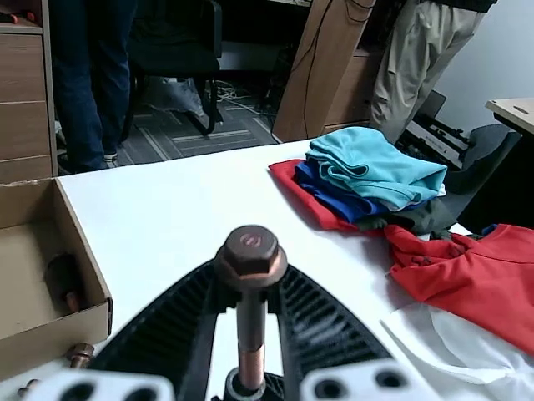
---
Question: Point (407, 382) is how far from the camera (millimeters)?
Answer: 74 mm

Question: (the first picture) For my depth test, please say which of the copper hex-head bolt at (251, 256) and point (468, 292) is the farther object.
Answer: point (468, 292)

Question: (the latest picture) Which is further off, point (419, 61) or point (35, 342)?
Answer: point (419, 61)

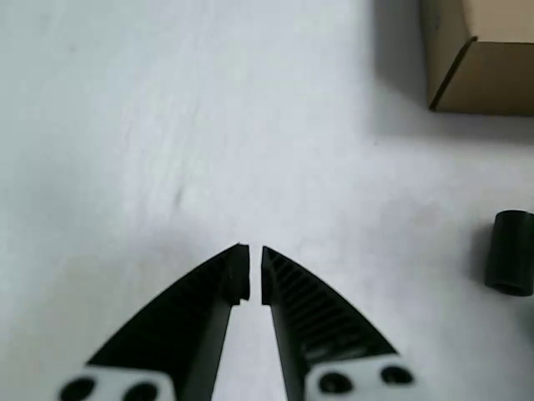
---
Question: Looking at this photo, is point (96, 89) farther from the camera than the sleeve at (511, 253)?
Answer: yep

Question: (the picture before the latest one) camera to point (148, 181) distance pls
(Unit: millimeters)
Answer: 476 mm

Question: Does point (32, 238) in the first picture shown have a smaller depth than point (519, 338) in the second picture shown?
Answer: nope

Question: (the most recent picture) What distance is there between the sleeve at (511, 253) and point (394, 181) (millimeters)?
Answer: 60 mm

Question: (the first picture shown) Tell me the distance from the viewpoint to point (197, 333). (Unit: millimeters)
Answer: 93 mm

